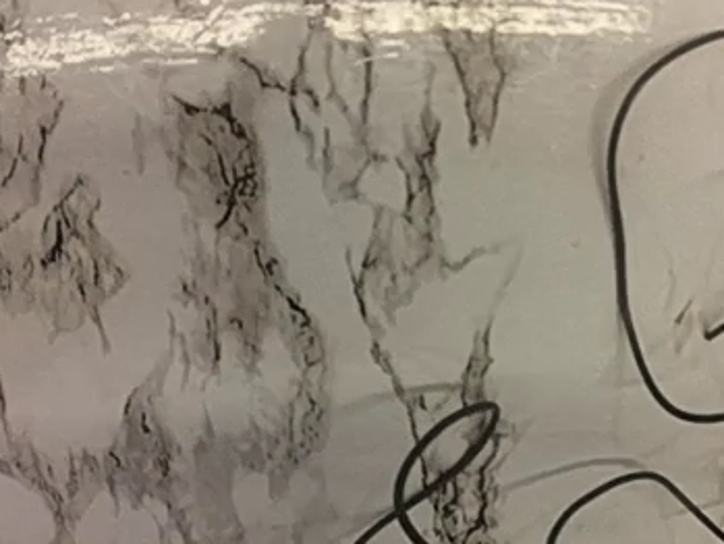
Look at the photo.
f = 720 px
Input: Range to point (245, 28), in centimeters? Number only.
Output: 13.1
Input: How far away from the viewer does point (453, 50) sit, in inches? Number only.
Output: 5.4
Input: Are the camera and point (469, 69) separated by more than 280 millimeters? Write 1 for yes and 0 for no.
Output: 0
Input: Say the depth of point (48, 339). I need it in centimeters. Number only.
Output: 14.4
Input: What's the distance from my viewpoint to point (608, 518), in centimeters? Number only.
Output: 17.2
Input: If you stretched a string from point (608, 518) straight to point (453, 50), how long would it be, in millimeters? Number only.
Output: 123
